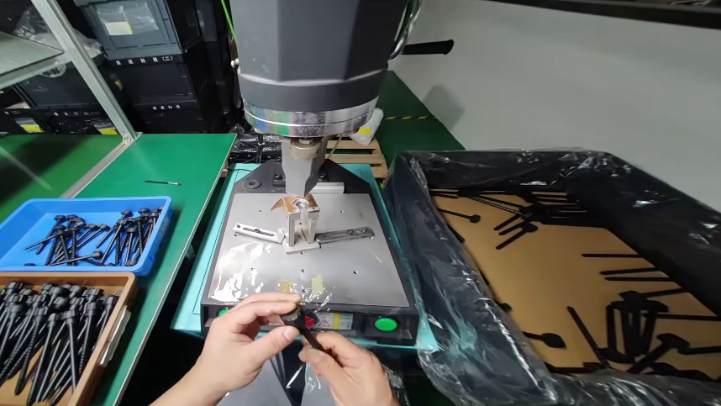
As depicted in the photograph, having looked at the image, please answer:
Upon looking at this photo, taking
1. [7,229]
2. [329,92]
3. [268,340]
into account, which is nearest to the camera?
[329,92]

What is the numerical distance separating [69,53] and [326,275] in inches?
40.88

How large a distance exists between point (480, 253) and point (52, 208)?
1.065m

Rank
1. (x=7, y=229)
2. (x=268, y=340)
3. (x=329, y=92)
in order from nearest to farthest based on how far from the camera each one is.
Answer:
(x=329, y=92) < (x=268, y=340) < (x=7, y=229)

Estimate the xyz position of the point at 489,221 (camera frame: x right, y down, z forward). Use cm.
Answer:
(29.4, 6.1, 82.6)

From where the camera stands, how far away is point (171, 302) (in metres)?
0.490

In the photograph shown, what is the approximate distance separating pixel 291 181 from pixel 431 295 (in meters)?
0.410

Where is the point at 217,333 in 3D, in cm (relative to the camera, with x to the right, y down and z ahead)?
(-14.1, 18.0, 24.2)

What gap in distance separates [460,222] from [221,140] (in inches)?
31.37

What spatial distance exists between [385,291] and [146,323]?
437mm

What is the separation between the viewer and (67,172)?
0.746 m

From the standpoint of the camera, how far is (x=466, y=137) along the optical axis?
2.524 meters

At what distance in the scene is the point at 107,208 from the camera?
1.617 feet

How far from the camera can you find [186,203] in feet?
1.942

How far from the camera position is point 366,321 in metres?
0.526

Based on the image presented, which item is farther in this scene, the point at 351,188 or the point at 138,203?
the point at 351,188

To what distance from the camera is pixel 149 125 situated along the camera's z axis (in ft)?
3.719

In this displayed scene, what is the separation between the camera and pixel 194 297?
49.8 centimetres

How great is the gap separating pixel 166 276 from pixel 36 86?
149.7 centimetres

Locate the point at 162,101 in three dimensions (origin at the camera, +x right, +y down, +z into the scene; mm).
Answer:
(-993, -710, 1095)

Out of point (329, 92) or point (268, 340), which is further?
point (268, 340)

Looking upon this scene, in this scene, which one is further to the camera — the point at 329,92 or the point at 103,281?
the point at 103,281

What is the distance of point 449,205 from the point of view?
0.839 meters
